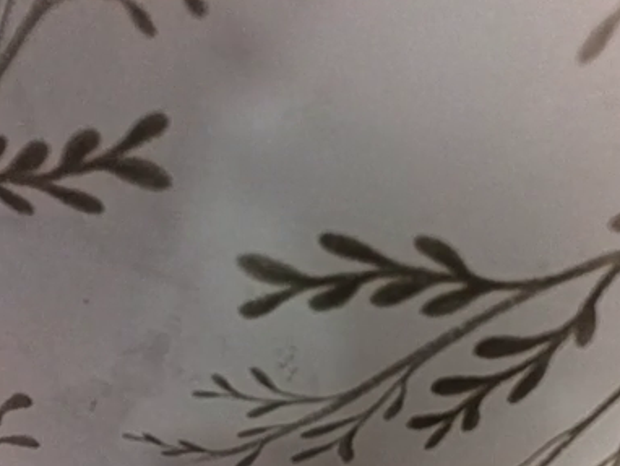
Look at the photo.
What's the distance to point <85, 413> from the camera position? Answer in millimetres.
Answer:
roughly 74 millimetres
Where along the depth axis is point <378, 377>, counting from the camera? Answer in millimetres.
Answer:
roughly 64 millimetres
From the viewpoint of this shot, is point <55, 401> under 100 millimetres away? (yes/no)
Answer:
yes
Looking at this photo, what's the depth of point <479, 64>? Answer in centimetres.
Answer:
roughly 4.5 centimetres
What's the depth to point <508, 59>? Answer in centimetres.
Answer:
roughly 4.4 centimetres
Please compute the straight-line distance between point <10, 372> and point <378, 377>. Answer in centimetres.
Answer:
roughly 5.3 centimetres
